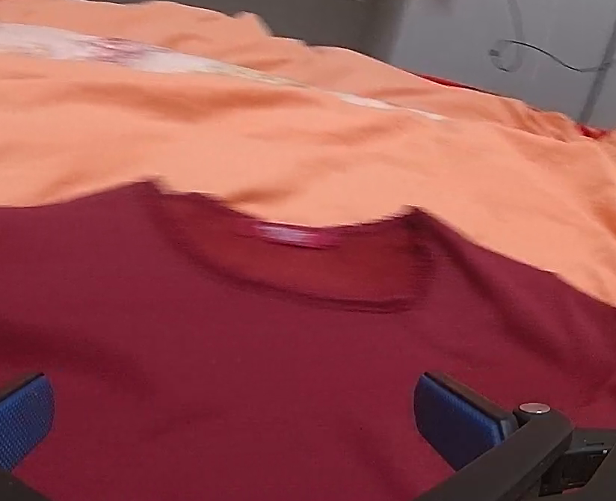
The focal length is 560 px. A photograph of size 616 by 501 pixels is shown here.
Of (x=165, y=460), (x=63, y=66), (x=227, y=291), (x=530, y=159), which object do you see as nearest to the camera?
(x=165, y=460)

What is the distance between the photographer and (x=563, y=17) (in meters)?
1.60

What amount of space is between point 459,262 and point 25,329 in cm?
27.7

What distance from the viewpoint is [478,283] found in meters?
0.37

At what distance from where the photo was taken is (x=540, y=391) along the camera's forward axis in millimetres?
310

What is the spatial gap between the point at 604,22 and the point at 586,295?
5.491 feet

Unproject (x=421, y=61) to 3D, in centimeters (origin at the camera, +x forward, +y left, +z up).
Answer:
(169.0, -36.9, 59.2)

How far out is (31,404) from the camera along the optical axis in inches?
4.80

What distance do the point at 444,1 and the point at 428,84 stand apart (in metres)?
0.64

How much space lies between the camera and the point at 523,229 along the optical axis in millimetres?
470

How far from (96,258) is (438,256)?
0.22 m

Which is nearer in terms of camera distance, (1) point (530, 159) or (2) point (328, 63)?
(1) point (530, 159)

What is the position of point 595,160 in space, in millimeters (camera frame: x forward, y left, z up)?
(560, -322, 97)

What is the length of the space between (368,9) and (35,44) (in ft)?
5.46

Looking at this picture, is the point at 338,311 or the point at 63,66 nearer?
the point at 338,311

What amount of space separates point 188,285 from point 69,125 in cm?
20.6

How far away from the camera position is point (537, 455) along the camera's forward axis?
0.09m

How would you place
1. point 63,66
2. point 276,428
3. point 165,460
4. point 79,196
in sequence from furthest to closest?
point 63,66 > point 79,196 > point 276,428 > point 165,460

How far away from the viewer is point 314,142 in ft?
1.60

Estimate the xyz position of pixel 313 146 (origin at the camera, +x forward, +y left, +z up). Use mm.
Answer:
(480, -6, 89)

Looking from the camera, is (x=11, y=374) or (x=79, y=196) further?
(x=79, y=196)

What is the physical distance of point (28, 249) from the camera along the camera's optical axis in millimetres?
269

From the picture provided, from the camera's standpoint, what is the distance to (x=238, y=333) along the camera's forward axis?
27.7cm
